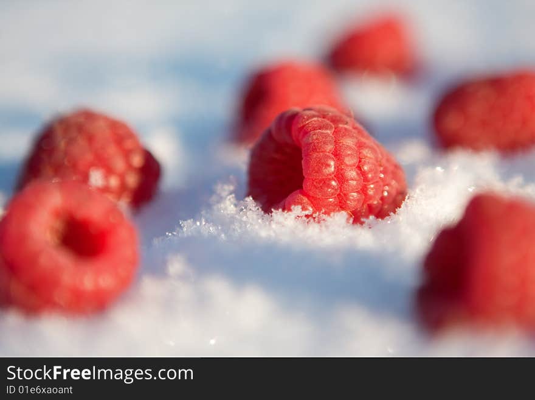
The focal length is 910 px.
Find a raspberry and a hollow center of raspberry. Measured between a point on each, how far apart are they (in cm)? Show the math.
Raspberry: pixel (323, 166), depth ≈ 12.3 cm
Hollow center of raspberry: pixel (78, 237), depth ≈ 11.1 cm
Difference in the image plane ≈ 3.2 cm
Depth difference = 12.3 − 11.1 = 1.2 cm
Total distance = √(difference in the image plane² + depth difference²) = √(3.2² + 1.2²) = 3.4 cm
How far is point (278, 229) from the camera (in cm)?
12.2
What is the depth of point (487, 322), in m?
0.104
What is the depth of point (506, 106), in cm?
15.3
